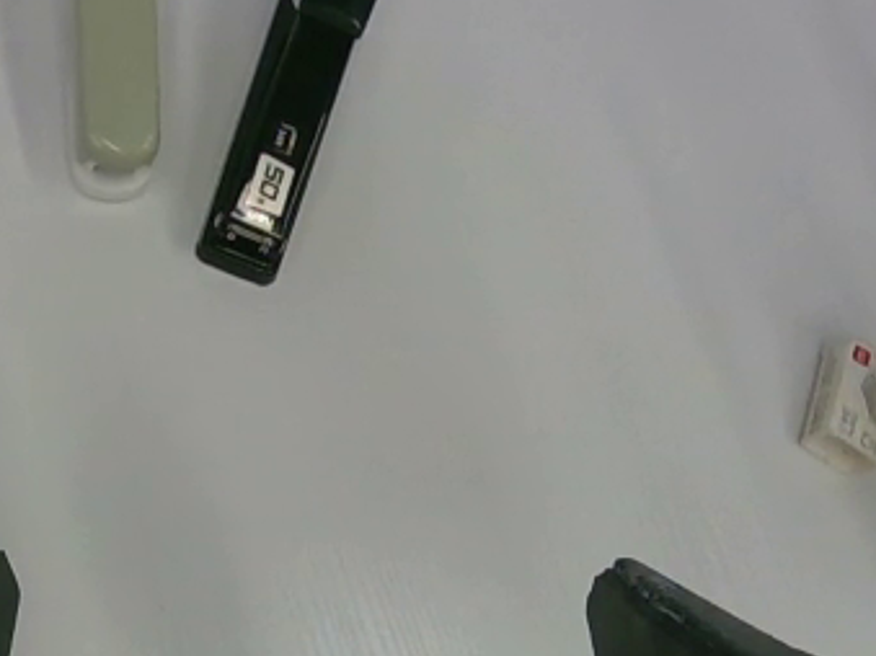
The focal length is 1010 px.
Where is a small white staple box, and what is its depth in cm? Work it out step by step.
Position in the image: (848, 414)
Opposite edges: (835, 469), (864, 340)
Size in the image = √((864 - 835)² + (469 - 340)²) = 132 px
True size ≈ 6.0 cm
Distance from the camera = focal length × true size / size in the image = 1010 × 6.0 / 132 = 45.9 cm
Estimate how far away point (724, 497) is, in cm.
42.2
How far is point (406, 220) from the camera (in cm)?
41.4
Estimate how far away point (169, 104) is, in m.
0.397
